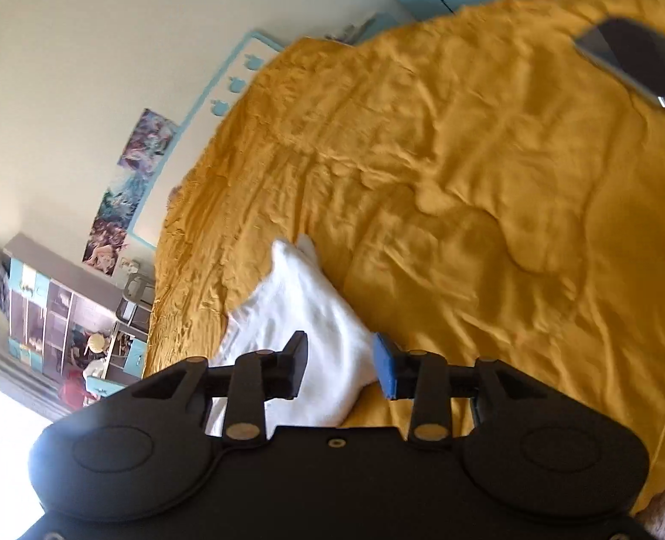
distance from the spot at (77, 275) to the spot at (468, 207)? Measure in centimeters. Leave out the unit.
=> 242.7
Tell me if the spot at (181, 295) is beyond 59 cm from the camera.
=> yes
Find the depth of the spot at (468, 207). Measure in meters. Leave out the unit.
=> 0.203
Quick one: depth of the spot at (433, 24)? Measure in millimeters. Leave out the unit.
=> 441
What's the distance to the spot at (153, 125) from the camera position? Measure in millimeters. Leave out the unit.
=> 1504
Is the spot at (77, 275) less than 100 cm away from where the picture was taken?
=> no
